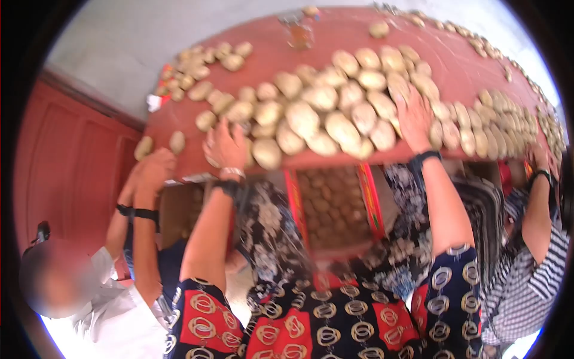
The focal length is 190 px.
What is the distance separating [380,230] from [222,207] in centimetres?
44.9

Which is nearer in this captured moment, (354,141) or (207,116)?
(354,141)

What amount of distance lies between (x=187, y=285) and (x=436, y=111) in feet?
1.972

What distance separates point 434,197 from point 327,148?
0.754 feet

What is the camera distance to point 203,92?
46.9 cm

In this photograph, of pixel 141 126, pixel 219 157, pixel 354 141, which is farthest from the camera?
pixel 141 126

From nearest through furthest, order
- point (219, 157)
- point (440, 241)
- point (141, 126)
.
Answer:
point (440, 241) < point (219, 157) < point (141, 126)

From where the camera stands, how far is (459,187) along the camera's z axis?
1.175 ft

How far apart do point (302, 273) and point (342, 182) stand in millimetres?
424

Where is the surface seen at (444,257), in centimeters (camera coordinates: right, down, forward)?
(21.8, 9.4, 18.4)

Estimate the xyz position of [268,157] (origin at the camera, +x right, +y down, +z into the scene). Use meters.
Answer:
(-0.051, -0.073, 0.383)

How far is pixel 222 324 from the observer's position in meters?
0.190

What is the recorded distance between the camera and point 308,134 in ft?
1.123

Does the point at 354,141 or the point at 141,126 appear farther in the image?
the point at 141,126

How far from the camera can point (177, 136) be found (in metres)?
0.459

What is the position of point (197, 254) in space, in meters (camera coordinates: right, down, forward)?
(-0.152, 0.099, 0.253)

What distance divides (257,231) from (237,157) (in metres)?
0.201

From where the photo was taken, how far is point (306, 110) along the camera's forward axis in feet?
1.078

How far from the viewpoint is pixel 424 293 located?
0.187m

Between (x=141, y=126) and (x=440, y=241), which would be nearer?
(x=440, y=241)

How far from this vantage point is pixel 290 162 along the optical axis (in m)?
0.412

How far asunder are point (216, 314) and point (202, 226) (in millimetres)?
151

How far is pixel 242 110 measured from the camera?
15.05 inches
